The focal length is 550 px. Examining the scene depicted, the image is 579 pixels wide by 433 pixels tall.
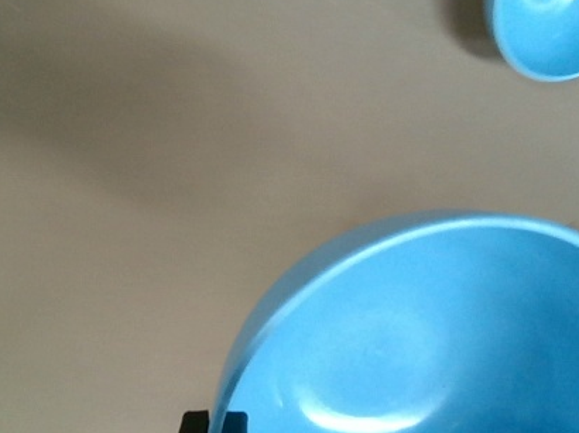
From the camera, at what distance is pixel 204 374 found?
621mm

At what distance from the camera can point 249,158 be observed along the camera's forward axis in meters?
0.49

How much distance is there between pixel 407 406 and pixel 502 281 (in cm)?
6.7

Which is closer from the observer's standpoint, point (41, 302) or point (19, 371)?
point (41, 302)

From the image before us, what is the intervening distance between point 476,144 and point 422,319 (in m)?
0.37

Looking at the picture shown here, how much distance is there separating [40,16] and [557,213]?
53.3 cm

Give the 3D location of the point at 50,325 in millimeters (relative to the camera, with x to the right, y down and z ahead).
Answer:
(-246, 112, 542)

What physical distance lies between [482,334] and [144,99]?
0.34 metres

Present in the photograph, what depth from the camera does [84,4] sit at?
1.322 ft

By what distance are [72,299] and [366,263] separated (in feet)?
1.39

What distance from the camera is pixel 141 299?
549 millimetres

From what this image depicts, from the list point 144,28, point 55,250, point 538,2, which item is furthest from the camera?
point 55,250

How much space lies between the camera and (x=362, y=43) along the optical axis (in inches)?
18.24

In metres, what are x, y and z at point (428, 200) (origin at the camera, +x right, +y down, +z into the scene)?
(0.138, -0.015, 0.559)

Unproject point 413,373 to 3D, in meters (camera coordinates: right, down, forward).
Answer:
(0.049, 0.063, 0.221)

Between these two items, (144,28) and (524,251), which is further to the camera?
(144,28)

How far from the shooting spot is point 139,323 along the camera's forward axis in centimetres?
56.5

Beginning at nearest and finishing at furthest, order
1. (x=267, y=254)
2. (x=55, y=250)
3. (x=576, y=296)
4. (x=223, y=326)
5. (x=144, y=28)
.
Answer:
(x=576, y=296) → (x=144, y=28) → (x=55, y=250) → (x=267, y=254) → (x=223, y=326)

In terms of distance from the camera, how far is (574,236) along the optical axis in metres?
0.16

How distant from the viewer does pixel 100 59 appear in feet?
1.40

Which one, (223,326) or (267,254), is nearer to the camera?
(267,254)

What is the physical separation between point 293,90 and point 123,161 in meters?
0.16

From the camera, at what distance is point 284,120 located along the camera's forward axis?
1.586 ft
